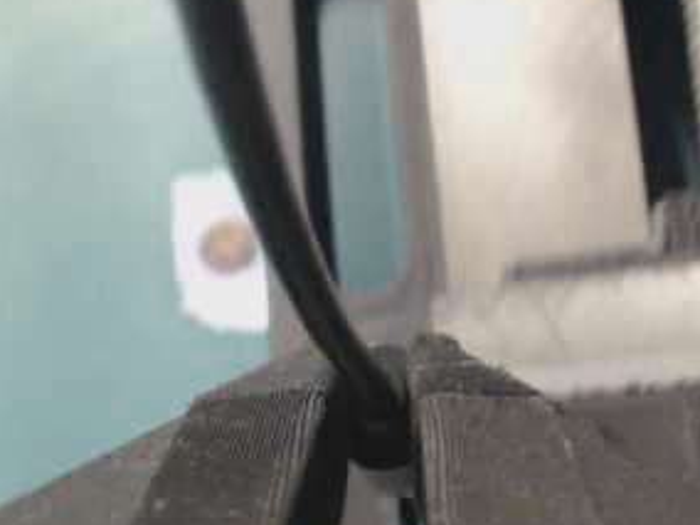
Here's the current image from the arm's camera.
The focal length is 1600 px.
depth from camera for pixel x=104, y=269
In cm, please.
Answer: 29.4cm.
What distance separates pixel x=486, y=87 from the camera? In cm, please.
Answer: 26.2cm.
Work out how far pixel x=57, y=274 is from pixel x=104, y=269. In cm, please.
Answer: 0.9cm.
Estimate the camera's range to pixel x=144, y=25. In cm, please.
Answer: 30.8cm.
How much is the distance from pixel x=356, y=321 to pixel x=136, y=109? In cm, please.
Answer: 6.4cm.
So how far away from us is pixel x=356, y=321 in this picture? In cm, please.
Answer: 27.3cm.
So how far is pixel x=486, y=87 from pixel x=144, y=25? In cm, please.
Answer: 7.8cm.
